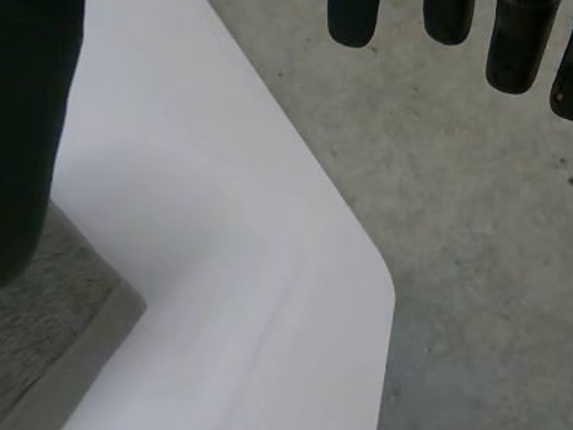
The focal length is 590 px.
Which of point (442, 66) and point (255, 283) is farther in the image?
point (442, 66)

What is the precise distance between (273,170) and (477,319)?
308mm

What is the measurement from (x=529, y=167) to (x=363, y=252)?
0.612 ft

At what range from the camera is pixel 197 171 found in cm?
41.1

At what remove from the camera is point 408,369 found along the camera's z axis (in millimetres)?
702

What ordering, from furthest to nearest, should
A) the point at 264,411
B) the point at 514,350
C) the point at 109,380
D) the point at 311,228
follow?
1. the point at 514,350
2. the point at 311,228
3. the point at 264,411
4. the point at 109,380

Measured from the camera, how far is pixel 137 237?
12.66 inches

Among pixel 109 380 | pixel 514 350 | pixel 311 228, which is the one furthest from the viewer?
pixel 514 350

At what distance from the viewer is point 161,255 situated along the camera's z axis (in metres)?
0.327

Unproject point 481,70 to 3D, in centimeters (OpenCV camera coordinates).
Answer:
(18.6, -13.7, 55.3)

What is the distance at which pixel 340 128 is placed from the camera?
1.998ft

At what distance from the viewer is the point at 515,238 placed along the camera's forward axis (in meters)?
0.604

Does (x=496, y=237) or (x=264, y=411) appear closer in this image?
(x=264, y=411)

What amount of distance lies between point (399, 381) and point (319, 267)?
0.299 metres

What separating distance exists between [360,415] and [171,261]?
0.197 m

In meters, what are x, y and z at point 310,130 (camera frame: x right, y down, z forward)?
(0.026, -0.088, 0.617)

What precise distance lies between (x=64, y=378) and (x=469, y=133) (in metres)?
0.460

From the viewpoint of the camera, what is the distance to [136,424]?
9.80 inches

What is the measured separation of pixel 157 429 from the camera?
0.257m

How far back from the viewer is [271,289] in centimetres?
40.2

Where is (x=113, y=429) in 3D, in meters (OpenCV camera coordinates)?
(-0.070, 0.087, 0.239)

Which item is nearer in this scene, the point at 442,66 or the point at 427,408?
the point at 442,66

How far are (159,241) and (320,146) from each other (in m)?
0.318
